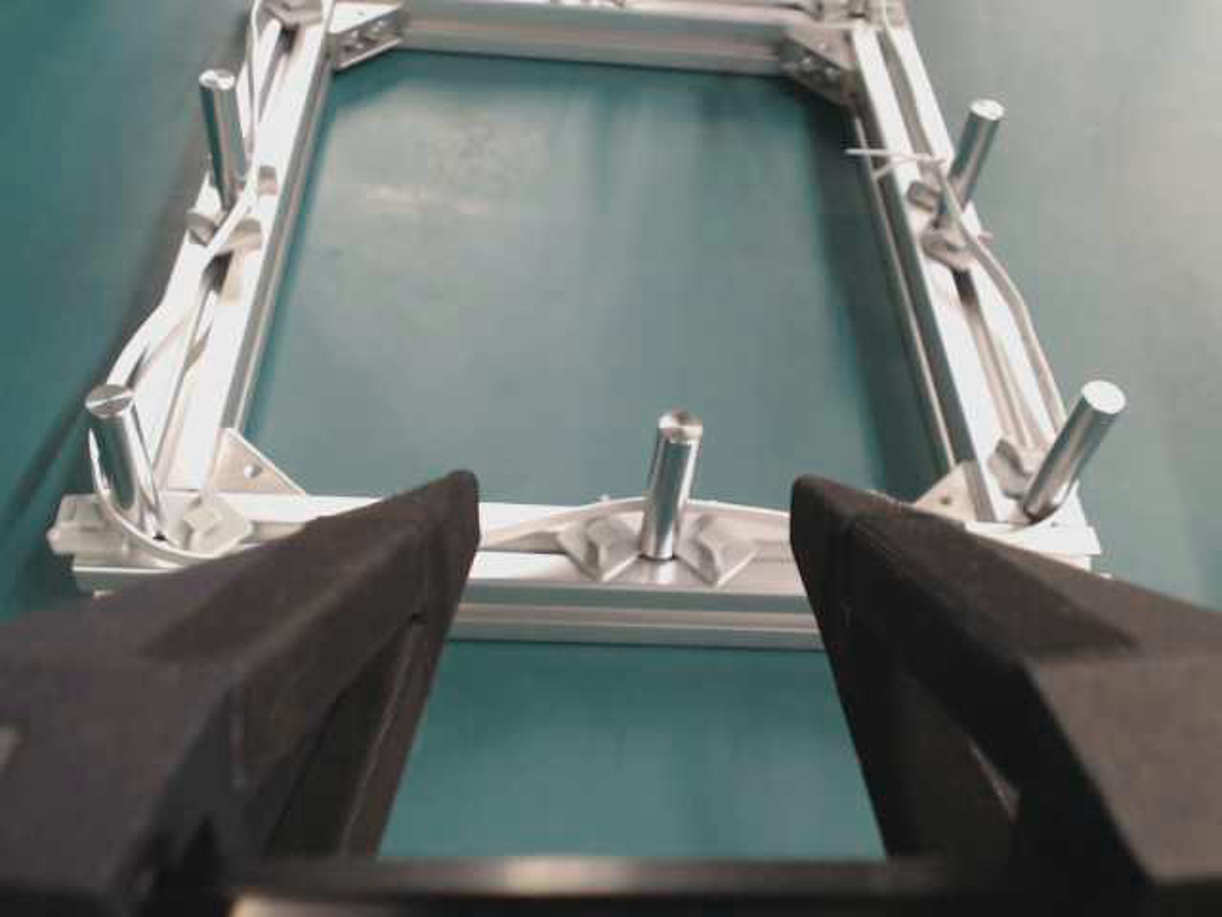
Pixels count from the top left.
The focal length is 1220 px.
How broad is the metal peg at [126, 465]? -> About 0.5 in.
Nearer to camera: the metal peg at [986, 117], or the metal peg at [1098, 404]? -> The metal peg at [1098, 404].
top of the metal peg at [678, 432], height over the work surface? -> About 3.3 in.
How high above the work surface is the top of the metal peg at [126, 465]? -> About 3.3 in.
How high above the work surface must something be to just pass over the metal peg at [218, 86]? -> About 3.3 in.
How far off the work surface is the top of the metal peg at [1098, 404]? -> About 3.3 in.
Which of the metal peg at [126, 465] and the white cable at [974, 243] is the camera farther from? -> The white cable.
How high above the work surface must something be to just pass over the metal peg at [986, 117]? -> About 3.3 in.
